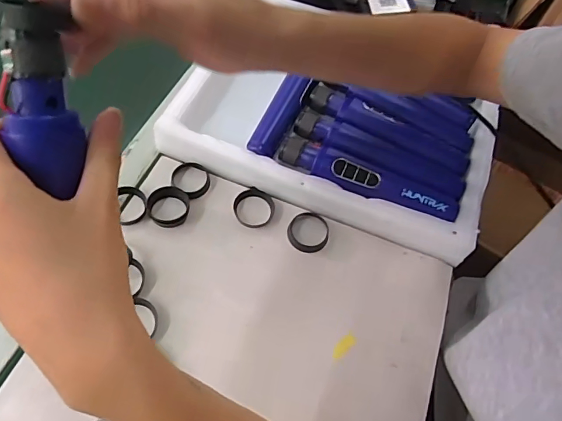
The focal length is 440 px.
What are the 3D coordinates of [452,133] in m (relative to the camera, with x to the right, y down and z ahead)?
(0.195, -0.088, 0.510)

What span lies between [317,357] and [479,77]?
28.8cm

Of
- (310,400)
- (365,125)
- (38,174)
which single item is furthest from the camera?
(365,125)

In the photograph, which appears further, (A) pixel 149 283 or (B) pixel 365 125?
(B) pixel 365 125

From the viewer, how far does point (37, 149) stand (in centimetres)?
20.9

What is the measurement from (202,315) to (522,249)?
0.303 metres

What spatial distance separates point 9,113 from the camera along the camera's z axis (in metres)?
0.204

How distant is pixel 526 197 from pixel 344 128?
388 mm

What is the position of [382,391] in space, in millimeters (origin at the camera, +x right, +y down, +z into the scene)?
(91, 163, 400)

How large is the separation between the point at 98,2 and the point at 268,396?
33.3cm

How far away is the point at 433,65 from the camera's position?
1.192 ft

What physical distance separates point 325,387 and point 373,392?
1.69 inches

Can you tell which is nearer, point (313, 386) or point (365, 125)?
point (313, 386)

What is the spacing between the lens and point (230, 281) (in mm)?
430

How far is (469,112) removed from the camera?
0.518m

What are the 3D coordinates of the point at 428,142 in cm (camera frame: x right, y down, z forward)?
(16.4, -7.6, 49.9)

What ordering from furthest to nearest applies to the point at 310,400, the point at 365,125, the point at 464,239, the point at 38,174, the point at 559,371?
the point at 365,125
the point at 464,239
the point at 310,400
the point at 559,371
the point at 38,174

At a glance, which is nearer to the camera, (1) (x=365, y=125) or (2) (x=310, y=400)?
(2) (x=310, y=400)

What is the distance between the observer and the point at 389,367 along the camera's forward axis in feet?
1.350

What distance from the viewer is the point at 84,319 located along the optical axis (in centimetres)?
18.6

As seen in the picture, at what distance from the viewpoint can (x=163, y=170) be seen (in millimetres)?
480

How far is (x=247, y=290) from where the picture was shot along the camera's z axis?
428 mm

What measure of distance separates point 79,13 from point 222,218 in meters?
0.290
